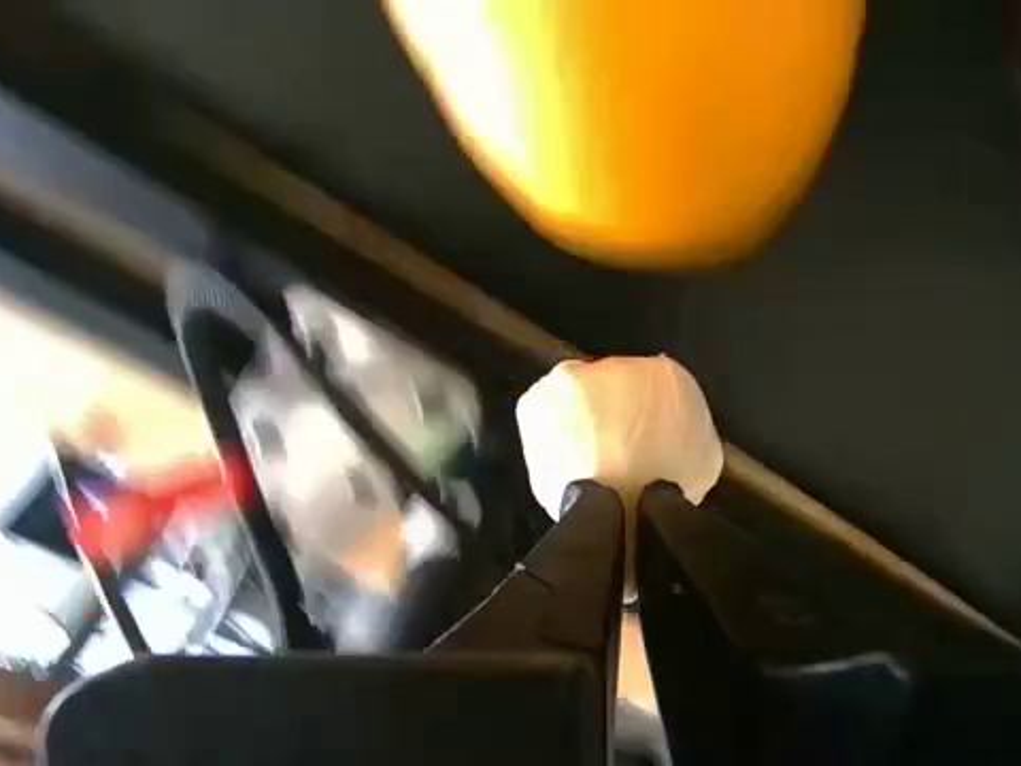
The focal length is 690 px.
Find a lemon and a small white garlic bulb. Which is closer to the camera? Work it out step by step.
Lemon: pixel (628, 118), depth ≈ 8.0 cm
Small white garlic bulb: pixel (620, 433), depth ≈ 11.2 cm
Depths: 8.0 < 11.2
Closer: lemon
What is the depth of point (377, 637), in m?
0.16
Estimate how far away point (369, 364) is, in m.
0.17
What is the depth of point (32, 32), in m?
0.14
